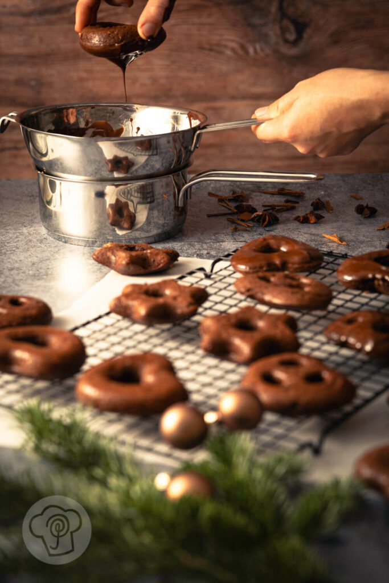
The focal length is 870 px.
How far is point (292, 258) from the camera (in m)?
0.812
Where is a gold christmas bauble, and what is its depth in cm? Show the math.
Position in the image: (183, 426)
Opposite edges: (163, 414), (203, 439)
Span in the image = sqrt((203 - 163)^2 + (439 - 414)^2) = 47 px
True span ≈ 3.1 cm
Distance = focal length * true span / span in the image = 870 * 3.1 / 47 = 57.4 cm
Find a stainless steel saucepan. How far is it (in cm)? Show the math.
Position in the image: (131, 199)
Opposite edges: (43, 218), (320, 176)
Span in the image = sqrt((320 - 43)^2 + (218 - 176)^2) = 280 px
True span ≈ 28.6 cm
Distance = focal length * true span / span in the image = 870 * 28.6 / 280 = 88.9 cm
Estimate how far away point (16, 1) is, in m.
1.220
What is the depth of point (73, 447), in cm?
55.7
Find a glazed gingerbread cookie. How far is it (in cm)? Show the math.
Position in the image: (297, 385)
Opposite edges: (244, 377), (355, 393)
Span in the image = sqrt((355 - 244)^2 + (393 - 377)^2) = 112 px
True span ≈ 7.9 cm
Distance = focal length * true span / span in the image = 870 * 7.9 / 112 = 61.4 cm
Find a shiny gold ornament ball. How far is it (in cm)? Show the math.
Position in the image: (189, 486)
Opposite edges: (166, 488), (212, 485)
Span in the image = sqrt((212 - 166)^2 + (488 - 485)^2) = 46 px
True span ≈ 2.8 cm
Distance = focal length * true span / span in the image = 870 * 2.8 / 46 = 53.0 cm
